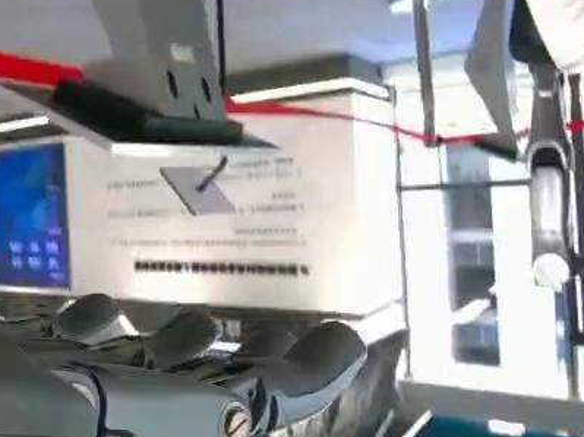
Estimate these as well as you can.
farthest of the spot at pixel (292, 29) and the spot at pixel (287, 72) - the spot at pixel (287, 72)
the spot at pixel (95, 187) camera depth - 20.9 feet
Euclidean distance the spot at pixel (292, 29) to the spot at pixel (457, 298) - 8.8 feet
3D dist the spot at pixel (313, 301) to the spot at pixel (287, 72) - 6.6 feet
distance camera to the spot at pixel (313, 301) - 18.1 feet
depth of the spot at pixel (132, 192) - 20.4 feet
